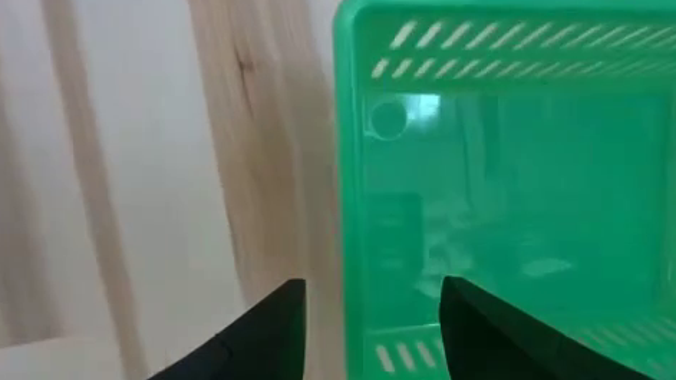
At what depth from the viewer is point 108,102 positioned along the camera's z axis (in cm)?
15.5

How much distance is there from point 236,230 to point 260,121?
0.128ft

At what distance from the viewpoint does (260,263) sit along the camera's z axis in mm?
165

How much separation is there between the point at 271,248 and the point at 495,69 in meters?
0.10

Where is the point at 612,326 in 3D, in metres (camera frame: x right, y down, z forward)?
(0.108, 0.054, 0.181)

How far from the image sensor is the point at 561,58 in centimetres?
14.6

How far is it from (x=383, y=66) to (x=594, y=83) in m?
0.09

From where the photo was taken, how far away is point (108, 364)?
0.526ft

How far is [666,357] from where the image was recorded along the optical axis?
6.53 inches

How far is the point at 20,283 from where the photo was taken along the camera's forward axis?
0.15 metres

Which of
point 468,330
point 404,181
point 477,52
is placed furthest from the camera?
point 404,181

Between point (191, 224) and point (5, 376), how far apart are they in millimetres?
85

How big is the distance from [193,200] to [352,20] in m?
0.09

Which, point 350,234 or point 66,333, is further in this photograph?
point 66,333

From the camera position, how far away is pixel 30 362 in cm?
15.7

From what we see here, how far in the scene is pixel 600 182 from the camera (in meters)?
0.18

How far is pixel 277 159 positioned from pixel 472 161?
0.07 meters

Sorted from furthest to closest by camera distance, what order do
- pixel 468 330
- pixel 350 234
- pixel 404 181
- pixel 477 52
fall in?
1. pixel 404 181
2. pixel 477 52
3. pixel 350 234
4. pixel 468 330

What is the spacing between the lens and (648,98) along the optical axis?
18.1 centimetres

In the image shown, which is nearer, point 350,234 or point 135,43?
point 350,234

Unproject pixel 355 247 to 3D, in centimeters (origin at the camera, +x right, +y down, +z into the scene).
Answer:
(0.4, 1.4, 11.1)

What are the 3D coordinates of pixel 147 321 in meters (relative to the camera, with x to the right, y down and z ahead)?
(-0.068, 0.047, 0.161)

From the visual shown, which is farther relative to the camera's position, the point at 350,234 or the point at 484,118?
the point at 484,118
